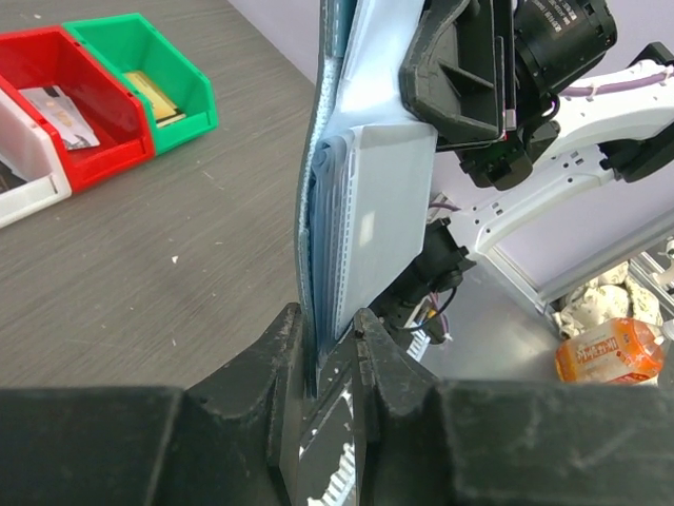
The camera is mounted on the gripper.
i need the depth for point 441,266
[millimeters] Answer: Depth: 600 millimeters.
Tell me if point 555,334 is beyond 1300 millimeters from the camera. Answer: no
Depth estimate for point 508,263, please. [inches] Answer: About 36.0 inches.
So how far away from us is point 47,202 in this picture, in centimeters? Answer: Its depth is about 46.9 centimeters.
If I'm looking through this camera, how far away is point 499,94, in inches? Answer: 8.1 inches.
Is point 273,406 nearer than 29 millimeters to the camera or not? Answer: no
